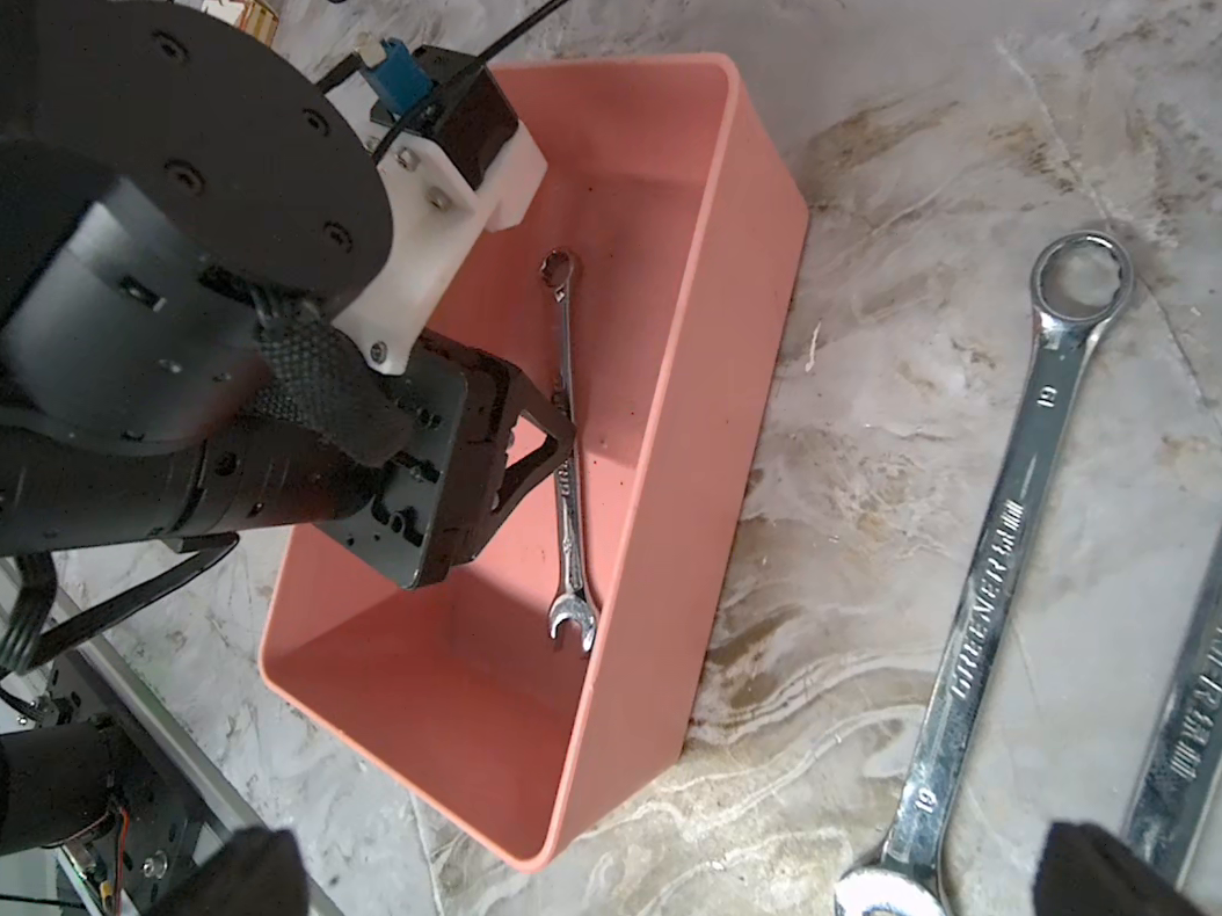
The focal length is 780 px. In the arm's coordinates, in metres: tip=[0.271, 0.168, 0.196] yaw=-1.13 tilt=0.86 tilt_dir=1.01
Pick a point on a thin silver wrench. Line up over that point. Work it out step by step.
Thin silver wrench: at (571, 610)
Going straight down, the gripper lands at: (980, 716)
Gap right in the image ≈ -0.159 m
Gap up in the image ≈ 0.029 m
Image right, in the arm's axes = (cos(yaw), sin(yaw)) = (cos(-1.13), sin(-1.13)) = (0.427, -0.904)
Image up, in the arm's axes = (-sin(yaw), cos(yaw)) = (0.904, 0.427)
Move = gap right × image right + gap up × image up = -0.159 × (0.427, -0.904) + 0.029 × (0.904, 0.427) = (-0.042, 0.156) m
Target = tip + move = (0.271, 0.168) + (-0.042, 0.156) = (0.229, 0.324) m
Length of the move = √((-0.042)² + 0.156²) = 0.162 m
Lined up before the move (within 0.02 m)? 0.162 ≥ 0.02, so no
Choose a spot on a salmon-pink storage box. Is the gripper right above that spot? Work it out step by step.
Salmon-pink storage box: at (602, 711)
Going straight down, the gripper lands at: (980, 716)
Gap right in the image ≈ -0.091 m
Gap up in the image ≈ 0.001 m
Image right, in the arm's axes = (cos(yaw), sin(yaw)) = (cos(-1.13), sin(-1.13)) = (0.427, -0.904)
Image up, in the arm's axes = (-sin(yaw), cos(yaw)) = (0.904, 0.427)
Move = gap right × image right + gap up × image up = -0.091 × (0.427, -0.904) + 0.001 × (0.904, 0.427) = (-0.038, 0.083) m
Target = tip + move = (0.271, 0.168) + (-0.038, 0.083) = (0.233, 0.251) m
Length of the move = √((-0.038)² + 0.083²) = 0.091 m
Lined up (within 0.02 m)? 0.091 ≥ 0.02, so no
